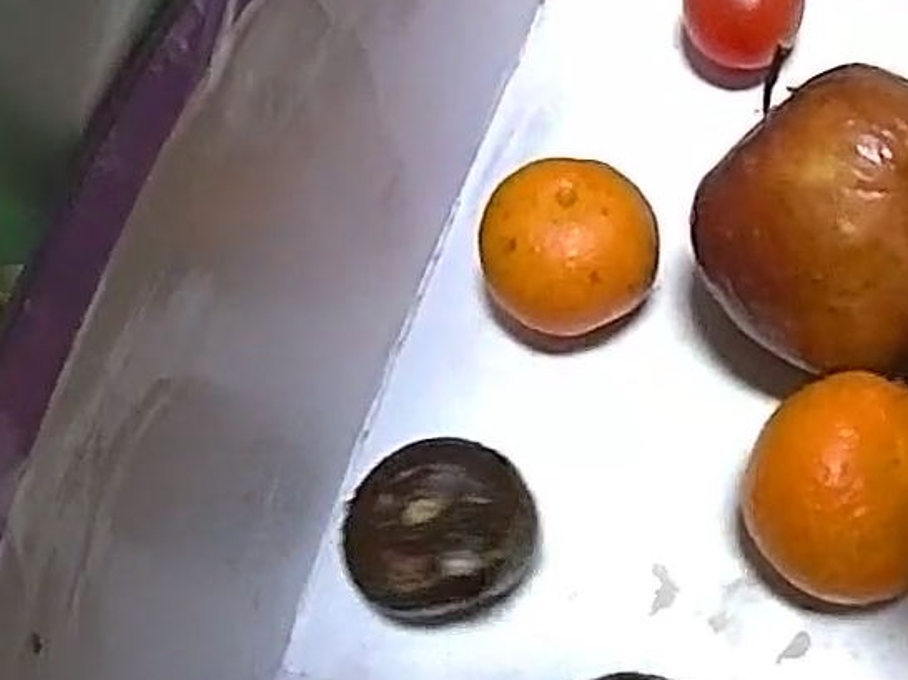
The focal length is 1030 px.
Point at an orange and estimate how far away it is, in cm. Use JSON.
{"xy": [848, 487], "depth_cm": 18.7}
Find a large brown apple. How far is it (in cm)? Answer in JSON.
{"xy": [848, 225], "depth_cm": 18.4}
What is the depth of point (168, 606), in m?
0.176
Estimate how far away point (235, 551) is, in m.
0.195
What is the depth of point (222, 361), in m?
0.178
